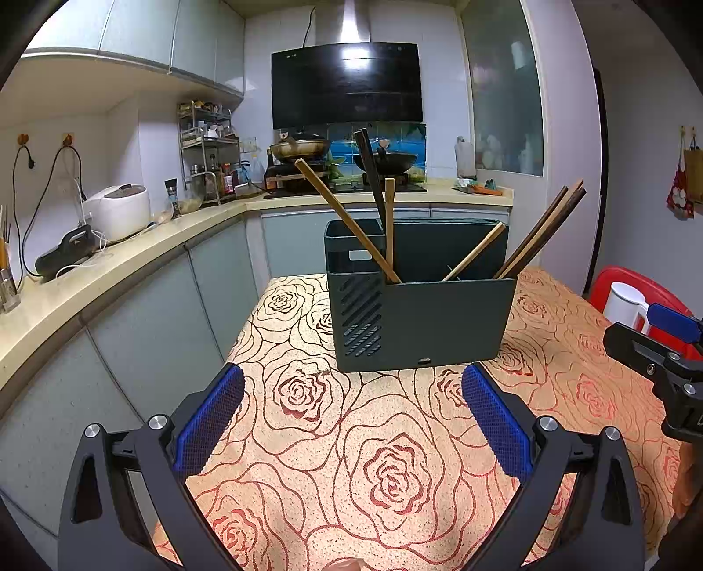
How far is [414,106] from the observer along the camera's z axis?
1.213 meters

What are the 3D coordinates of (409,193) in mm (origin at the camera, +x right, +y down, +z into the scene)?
(243, -404, 1055)

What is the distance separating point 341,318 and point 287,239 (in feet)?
3.120

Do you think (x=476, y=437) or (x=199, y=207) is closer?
(x=476, y=437)

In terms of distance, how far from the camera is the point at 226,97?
45.52 inches

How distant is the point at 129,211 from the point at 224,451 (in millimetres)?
944

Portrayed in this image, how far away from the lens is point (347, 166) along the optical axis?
1.503 m

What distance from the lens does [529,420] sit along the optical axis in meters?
0.066

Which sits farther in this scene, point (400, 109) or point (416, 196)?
point (400, 109)

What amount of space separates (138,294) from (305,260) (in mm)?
767

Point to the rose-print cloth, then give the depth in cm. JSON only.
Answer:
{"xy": [377, 461], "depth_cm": 20.3}

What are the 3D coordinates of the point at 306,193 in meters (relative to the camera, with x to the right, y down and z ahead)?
(-0.202, -0.440, 1.151)

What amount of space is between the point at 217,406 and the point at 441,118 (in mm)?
1741

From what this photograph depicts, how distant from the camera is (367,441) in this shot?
0.224m

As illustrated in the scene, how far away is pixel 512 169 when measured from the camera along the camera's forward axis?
38.08 inches

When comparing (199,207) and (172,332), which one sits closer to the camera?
(172,332)

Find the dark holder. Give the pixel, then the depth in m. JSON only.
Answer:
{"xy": [422, 308], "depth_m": 0.271}

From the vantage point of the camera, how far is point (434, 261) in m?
0.292

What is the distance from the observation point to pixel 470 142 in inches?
53.23
